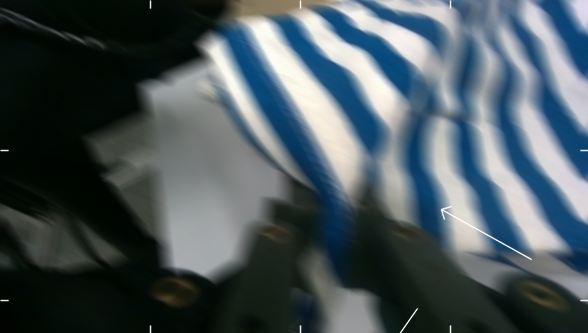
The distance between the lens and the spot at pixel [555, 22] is 17.2 centimetres.
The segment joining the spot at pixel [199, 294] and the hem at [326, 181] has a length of 4.3 centimetres.
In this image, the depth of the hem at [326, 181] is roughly 8.3 centimetres.
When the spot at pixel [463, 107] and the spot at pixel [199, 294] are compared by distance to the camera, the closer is the spot at pixel [199, 294].
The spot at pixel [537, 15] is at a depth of 17.6 centimetres.
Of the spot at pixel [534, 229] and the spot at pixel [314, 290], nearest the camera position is the spot at pixel [314, 290].
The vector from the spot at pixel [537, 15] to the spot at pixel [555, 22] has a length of 1.0 centimetres.
